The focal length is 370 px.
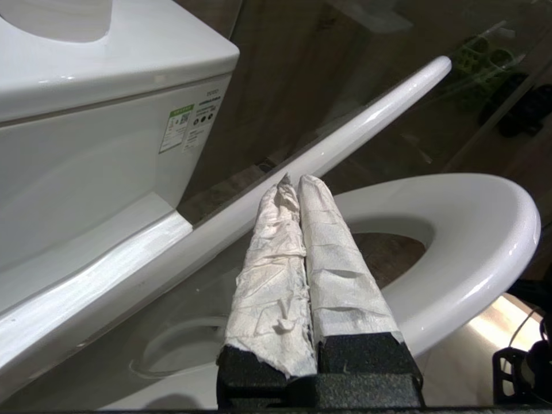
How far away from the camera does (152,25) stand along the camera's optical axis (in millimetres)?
450

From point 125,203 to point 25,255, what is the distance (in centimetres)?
15.1

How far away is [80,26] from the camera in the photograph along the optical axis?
1.076 feet

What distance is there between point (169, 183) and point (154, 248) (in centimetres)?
11.1

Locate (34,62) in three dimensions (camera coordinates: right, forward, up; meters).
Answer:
(-0.203, 0.303, 0.121)

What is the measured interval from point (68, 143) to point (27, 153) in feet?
0.141

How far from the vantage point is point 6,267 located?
395 millimetres

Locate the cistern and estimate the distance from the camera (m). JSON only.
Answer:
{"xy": [34, 144], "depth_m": 0.322}

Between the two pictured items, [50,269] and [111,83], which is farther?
[50,269]

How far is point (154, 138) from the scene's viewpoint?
1.591ft

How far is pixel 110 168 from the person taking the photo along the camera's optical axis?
445 mm

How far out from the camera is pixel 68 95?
319 millimetres

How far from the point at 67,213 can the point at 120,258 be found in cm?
15.6

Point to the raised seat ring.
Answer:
[471,229]

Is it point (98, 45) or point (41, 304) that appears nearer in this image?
point (98, 45)

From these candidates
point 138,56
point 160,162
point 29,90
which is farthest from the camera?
point 160,162

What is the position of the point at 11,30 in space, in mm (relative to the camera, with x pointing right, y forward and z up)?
(-231, 314, 154)

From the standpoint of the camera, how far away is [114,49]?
0.373 metres

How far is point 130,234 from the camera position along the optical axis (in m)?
0.608
